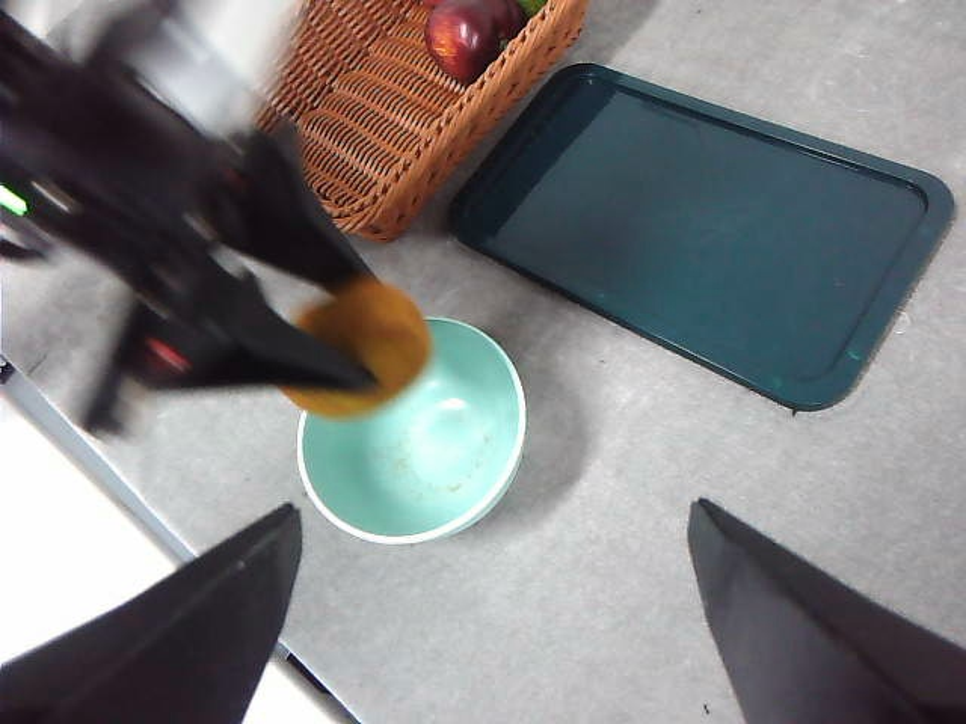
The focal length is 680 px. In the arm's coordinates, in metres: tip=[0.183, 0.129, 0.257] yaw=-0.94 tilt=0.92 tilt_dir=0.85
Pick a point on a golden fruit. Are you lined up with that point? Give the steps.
Golden fruit: at (363, 346)
Spot straight below the gripper: (626, 665)
Offset right in the picture ≈ -0.079 m
Offset up in the picture ≈ 0.101 m
Picture right, in the arm's axes = (cos(yaw), sin(yaw)) = (cos(-0.94), sin(-0.94)) = (0.590, -0.808)
Picture up, in the arm's axes = (-sin(yaw), cos(yaw)) = (0.808, 0.590)
Move = offset right · picture right + offset up · picture up = -0.079 · (0.590, -0.808) + 0.101 · (0.808, 0.590) = (0.035, 0.123) m
Target = tip + move = (0.183, 0.129) + (0.035, 0.123) = (0.218, 0.252) m
Length of the move = √(0.035² + 0.123²) = 0.128 m
Lined up (within 0.02 m)? 0.128 ≥ 0.02, so no
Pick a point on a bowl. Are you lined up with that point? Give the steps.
Bowl: at (415, 438)
Spot straight below the gripper: (626, 665)
Offset right in the picture ≈ -0.111 m
Offset up in the picture ≈ 0.123 m
Picture right, in the arm's axes = (cos(yaw), sin(yaw)) = (cos(-0.94), sin(-0.94)) = (0.590, -0.808)
Picture up, in the arm's axes = (-sin(yaw), cos(yaw)) = (0.808, 0.590)
Move = offset right · picture right + offset up · picture up = -0.111 · (0.590, -0.808) + 0.123 · (0.808, 0.590) = (0.034, 0.162) m
Target = tip + move = (0.183, 0.129) + (0.034, 0.162) = (0.217, 0.291) m
Length of the move = √(0.034² + 0.162²) = 0.166 m
Lined up (within 0.02 m)? 0.166 ≥ 0.02, so no
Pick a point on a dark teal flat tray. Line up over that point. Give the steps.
Dark teal flat tray: at (701, 225)
Spot straight below the gripper: (626, 665)
Offset right in the picture ≈ 0.068 m
Offset up in the picture ≈ 0.240 m
Picture right, in the arm's axes = (cos(yaw), sin(yaw)) = (cos(-0.94), sin(-0.94)) = (0.590, -0.808)
Picture up, in the arm's axes = (-sin(yaw), cos(yaw)) = (0.808, 0.590)
Move = offset right · picture right + offset up · picture up = 0.068 · (0.590, -0.808) + 0.240 · (0.808, 0.590) = (0.234, 0.087) m
Target = tip + move = (0.183, 0.129) + (0.234, 0.087) = (0.417, 0.216) m
Length of the move = √(0.234² + 0.087²) = 0.250 m
Lined up already (within 0.02 m)? 0.250 ≥ 0.02, so no
